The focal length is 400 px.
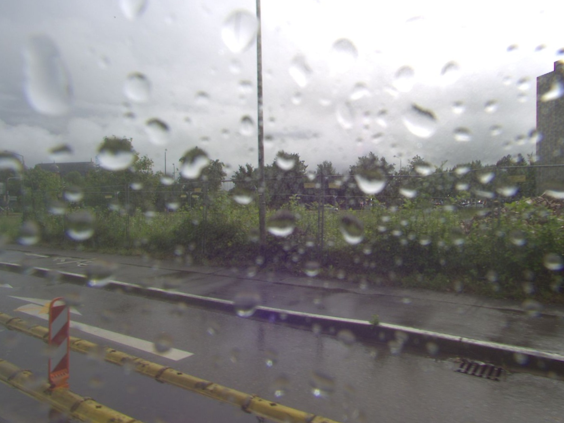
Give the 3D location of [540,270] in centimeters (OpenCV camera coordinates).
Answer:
(406, 89, 596)

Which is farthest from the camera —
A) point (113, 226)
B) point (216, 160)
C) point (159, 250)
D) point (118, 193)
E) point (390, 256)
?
point (216, 160)

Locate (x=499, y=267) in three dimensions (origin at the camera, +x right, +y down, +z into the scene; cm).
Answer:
(359, 89, 630)

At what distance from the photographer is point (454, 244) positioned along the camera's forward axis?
7212 millimetres

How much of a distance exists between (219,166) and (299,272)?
5675 cm

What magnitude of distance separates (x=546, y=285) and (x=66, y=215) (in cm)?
1466

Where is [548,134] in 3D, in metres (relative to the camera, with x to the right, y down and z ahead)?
(46.71, -13.00, 66.04)

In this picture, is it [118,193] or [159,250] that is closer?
[159,250]

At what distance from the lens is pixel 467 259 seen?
261 inches

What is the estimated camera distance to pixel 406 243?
293 inches

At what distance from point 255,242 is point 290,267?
1227 mm

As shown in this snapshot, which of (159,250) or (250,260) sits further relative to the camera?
(159,250)

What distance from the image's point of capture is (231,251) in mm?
10194

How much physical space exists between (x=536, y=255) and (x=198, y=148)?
6167 centimetres

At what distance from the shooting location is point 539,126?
68.0m

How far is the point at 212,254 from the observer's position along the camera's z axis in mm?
10365

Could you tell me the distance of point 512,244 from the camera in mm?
6369

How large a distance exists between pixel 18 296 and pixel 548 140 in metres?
79.3

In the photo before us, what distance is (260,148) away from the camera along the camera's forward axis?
8.73m

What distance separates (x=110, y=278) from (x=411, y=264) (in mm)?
5963

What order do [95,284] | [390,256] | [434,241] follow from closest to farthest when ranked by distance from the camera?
[434,241]
[390,256]
[95,284]

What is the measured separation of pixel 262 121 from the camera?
8.72 m

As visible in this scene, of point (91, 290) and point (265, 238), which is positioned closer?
point (91, 290)
